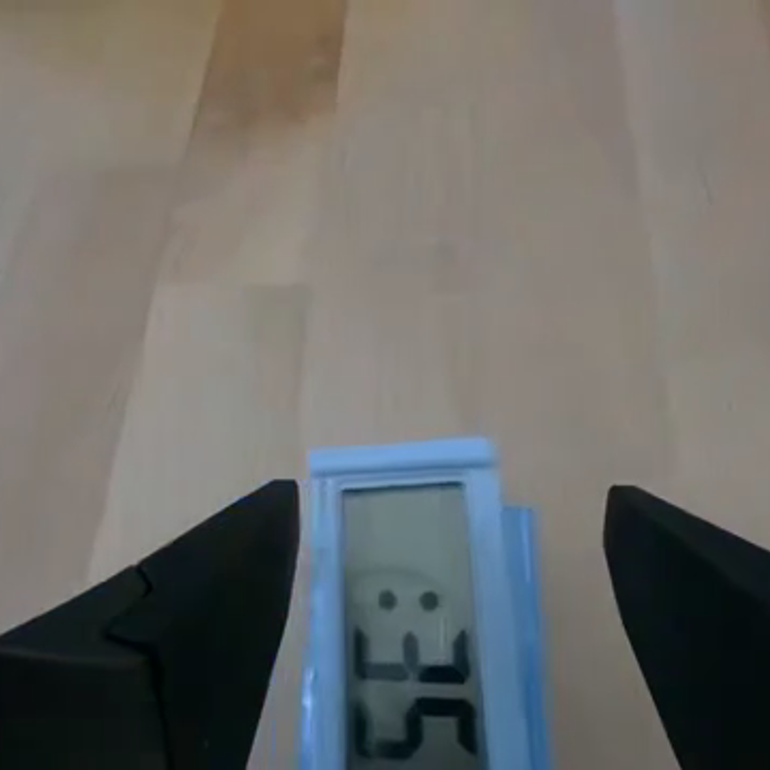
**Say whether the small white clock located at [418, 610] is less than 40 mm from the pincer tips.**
Yep.

